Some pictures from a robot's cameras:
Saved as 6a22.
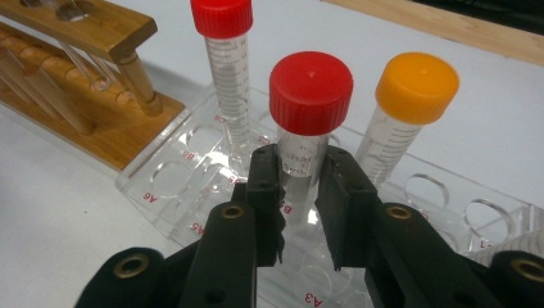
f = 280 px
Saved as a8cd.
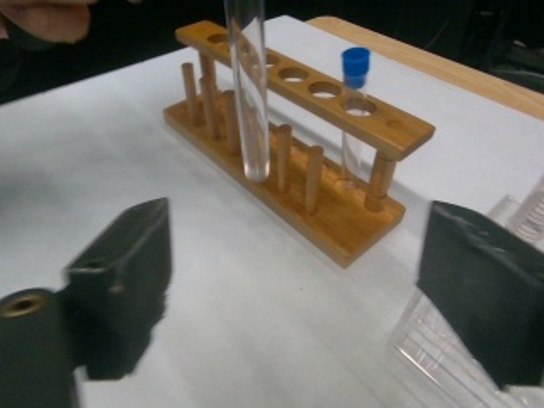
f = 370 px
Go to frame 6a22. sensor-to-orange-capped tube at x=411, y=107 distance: 7.9 centimeters
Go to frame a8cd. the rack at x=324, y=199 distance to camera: 28.1 centimeters
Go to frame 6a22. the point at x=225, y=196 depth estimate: 11.2 centimeters
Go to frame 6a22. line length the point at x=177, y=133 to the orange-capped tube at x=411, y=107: 9.8 centimeters
